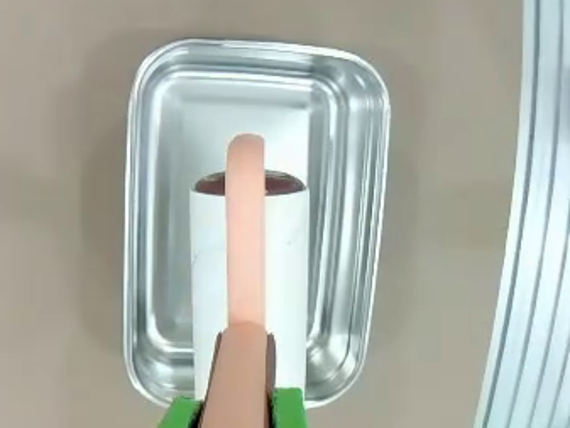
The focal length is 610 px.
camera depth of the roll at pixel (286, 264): 21 cm
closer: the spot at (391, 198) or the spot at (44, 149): the spot at (44, 149)
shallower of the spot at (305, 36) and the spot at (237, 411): the spot at (237, 411)
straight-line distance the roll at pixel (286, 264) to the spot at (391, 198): 17 cm
